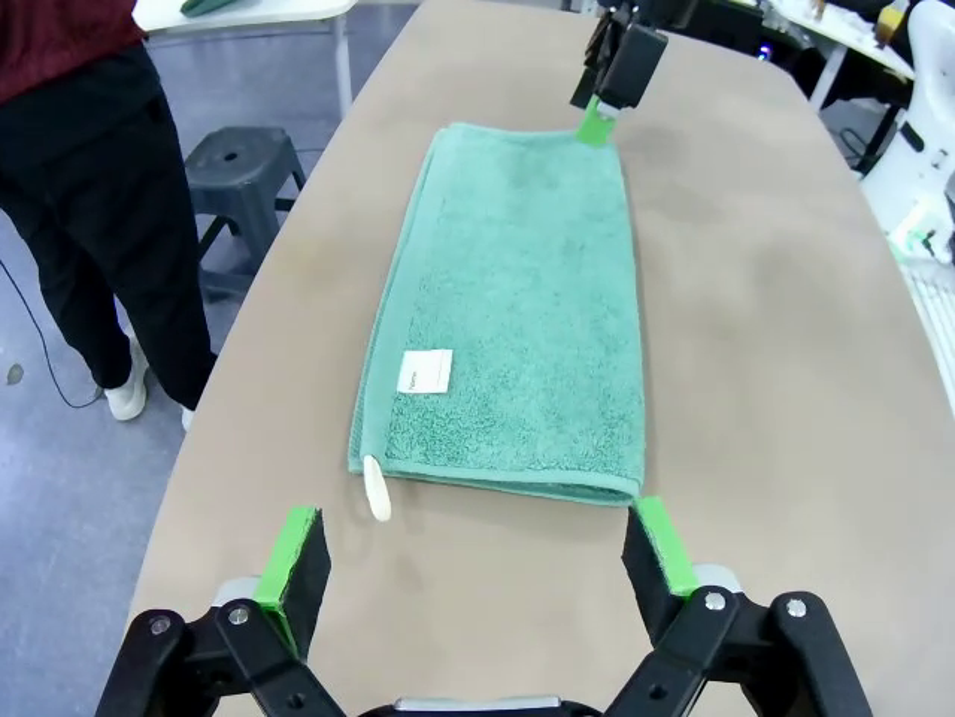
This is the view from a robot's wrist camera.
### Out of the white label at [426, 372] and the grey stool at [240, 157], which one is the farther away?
the grey stool

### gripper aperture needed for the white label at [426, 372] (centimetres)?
3.0 cm

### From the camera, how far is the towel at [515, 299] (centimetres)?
36.7 cm

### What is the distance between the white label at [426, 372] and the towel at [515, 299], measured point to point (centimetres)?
8.5 cm

